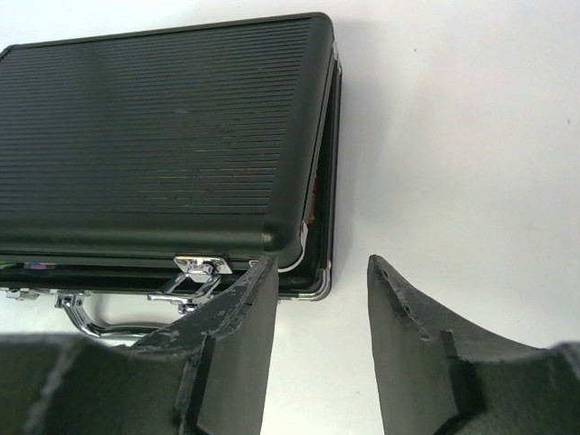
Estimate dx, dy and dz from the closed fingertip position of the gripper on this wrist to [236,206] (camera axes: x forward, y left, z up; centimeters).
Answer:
(7.1, 4.1, 2.3)

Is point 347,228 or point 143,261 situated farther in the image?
point 347,228

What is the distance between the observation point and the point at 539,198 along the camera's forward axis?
0.266m

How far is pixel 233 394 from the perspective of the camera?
75mm

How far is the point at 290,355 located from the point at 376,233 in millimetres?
109

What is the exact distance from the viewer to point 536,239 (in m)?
0.258

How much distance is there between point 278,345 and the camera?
0.934 ft

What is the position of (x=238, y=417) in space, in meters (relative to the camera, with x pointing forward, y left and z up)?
(0.080, 0.010, -0.040)

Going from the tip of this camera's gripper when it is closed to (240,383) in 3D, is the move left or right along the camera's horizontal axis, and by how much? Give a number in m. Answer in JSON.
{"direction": "left", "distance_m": 0.023}

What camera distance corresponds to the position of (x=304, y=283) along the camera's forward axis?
0.258 metres

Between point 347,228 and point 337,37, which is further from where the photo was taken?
point 337,37

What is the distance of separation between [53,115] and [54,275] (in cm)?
11.7

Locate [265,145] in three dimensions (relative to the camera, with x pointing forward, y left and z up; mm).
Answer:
(242, 14, 44)

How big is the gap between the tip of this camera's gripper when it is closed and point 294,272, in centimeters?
11.6

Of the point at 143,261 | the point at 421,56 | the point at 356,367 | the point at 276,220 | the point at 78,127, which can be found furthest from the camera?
the point at 421,56

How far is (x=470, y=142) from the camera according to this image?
0.956 ft

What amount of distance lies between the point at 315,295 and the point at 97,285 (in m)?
0.145

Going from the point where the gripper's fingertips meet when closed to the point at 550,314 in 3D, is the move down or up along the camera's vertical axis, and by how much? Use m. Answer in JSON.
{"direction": "down", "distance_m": 0.048}

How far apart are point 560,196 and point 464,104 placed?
0.332ft

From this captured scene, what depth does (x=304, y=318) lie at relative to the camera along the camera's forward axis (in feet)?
0.936

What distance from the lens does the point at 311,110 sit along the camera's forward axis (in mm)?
253

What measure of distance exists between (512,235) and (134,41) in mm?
336

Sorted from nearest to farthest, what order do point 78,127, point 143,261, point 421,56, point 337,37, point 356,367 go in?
point 143,261 → point 356,367 → point 78,127 → point 421,56 → point 337,37

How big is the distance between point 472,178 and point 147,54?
0.273m

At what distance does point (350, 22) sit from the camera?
1.167 ft

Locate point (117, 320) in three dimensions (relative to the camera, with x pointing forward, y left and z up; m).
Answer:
(0.323, 0.136, -0.082)

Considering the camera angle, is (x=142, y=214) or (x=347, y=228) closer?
(x=142, y=214)
